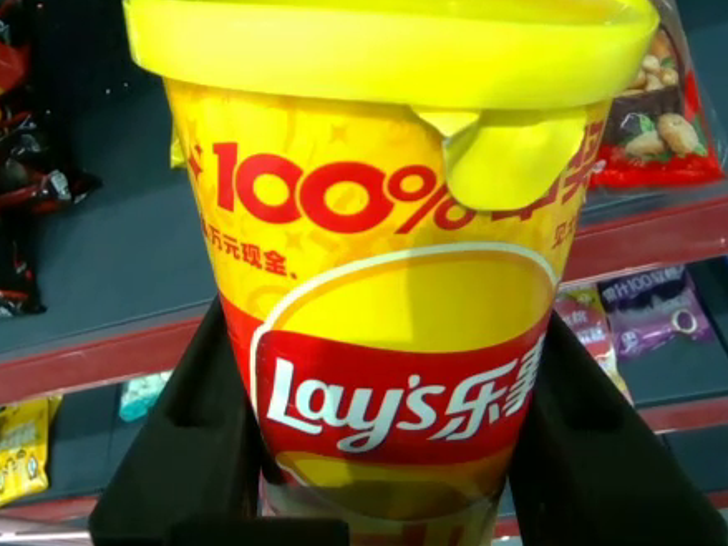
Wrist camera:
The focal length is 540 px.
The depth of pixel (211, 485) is 6.5 cm.
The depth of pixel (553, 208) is 5.9 cm.
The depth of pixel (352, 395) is 6.7 cm.
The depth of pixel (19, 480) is 76.1 cm.
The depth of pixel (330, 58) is 4.7 cm.
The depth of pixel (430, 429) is 7.0 cm.
